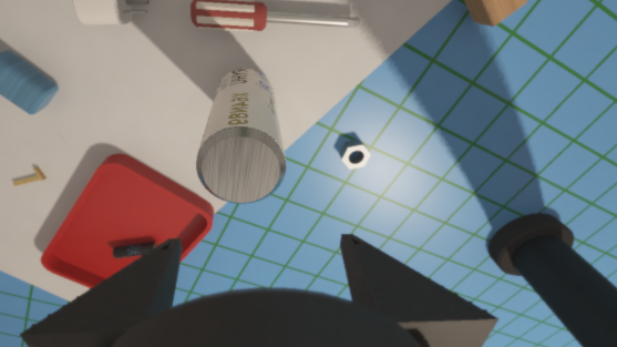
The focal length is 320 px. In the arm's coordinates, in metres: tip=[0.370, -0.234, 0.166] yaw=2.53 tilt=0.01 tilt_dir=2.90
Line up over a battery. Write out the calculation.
Battery: pixel (133, 249)
Going straight down, the gripper lands at: (258, 156)
Error right in the image ≈ -0.149 m
Error up in the image ≈ -0.188 m
Image right, in the arm's axes = (cos(yaw), sin(yaw)) = (cos(2.53), sin(2.53)) = (-0.819, 0.574)
Image up, in the arm's axes = (-sin(yaw), cos(yaw)) = (-0.574, -0.819)
Move = error right · image right + error up · image up = -0.149 · (-0.819, 0.574) + (-0.188) · (-0.574, -0.819) = (0.230, 0.068) m
Goal = tip + move = (0.370, -0.234) + (0.230, 0.068) = (0.600, -0.166) m
Distance to move = √(0.230² + 0.068²) = 0.240 m
Lined up already (within 0.02 m)? 0.240 ≥ 0.02, so no
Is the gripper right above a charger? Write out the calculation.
Charger: pixel (13, 79)
Going straight down, the gripper lands at: (258, 156)
Error right in the image ≈ -0.195 m
Error up in the image ≈ 0.017 m
Image right, in the arm's axes = (cos(yaw), sin(yaw)) = (cos(2.53), sin(2.53)) = (-0.819, 0.574)
Image up, in the arm's axes = (-sin(yaw), cos(yaw)) = (-0.574, -0.819)
Move = error right · image right + error up · image up = -0.195 · (-0.819, 0.574) + 0.017 · (-0.574, -0.819) = (0.150, -0.126) m
Goal = tip + move = (0.370, -0.234) + (0.150, -0.126) = (0.520, -0.360) m
Distance to move = √(0.150² + (-0.126)²) = 0.196 m
Lined up (within 0.02 m)? 0.196 ≥ 0.02, so no
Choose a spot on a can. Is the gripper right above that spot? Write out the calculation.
Can: pixel (242, 141)
Going straight down, the gripper lands at: (258, 156)
Error right in the image ≈ -0.009 m
Error up in the image ≈ 0.009 m
Image right, in the arm's axes = (cos(yaw), sin(yaw)) = (cos(2.53), sin(2.53)) = (-0.819, 0.574)
Image up, in the arm's axes = (-sin(yaw), cos(yaw)) = (-0.574, -0.819)
Move = error right · image right + error up · image up = -0.009 · (-0.819, 0.574) + 0.009 · (-0.574, -0.819) = (0.002, -0.013) m
Goal = tip + move = (0.370, -0.234) + (0.002, -0.013) = (0.372, -0.247) m
Distance to move = √(0.002² + (-0.013)²) = 0.013 m
Lined up (within 0.02 m)? 0.013 < 0.02, so yes
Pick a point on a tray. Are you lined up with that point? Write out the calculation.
Tray: pixel (124, 220)
Going straight down, the gripper lands at: (258, 156)
Error right in the image ≈ -0.155 m
Error up in the image ≈ -0.152 m
Image right, in the arm's axes = (cos(yaw), sin(yaw)) = (cos(2.53), sin(2.53)) = (-0.819, 0.574)
Image up, in the arm's axes = (-sin(yaw), cos(yaw)) = (-0.574, -0.819)
Move = error right · image right + error up · image up = -0.155 · (-0.819, 0.574) + (-0.152) · (-0.574, -0.819) = (0.214, 0.036) m
Goal = tip + move = (0.370, -0.234) + (0.214, 0.036) = (0.584, -0.198) m
Distance to move = √(0.214² + 0.036²) = 0.217 m
Lined up (within 0.02 m)? 0.217 ≥ 0.02, so no
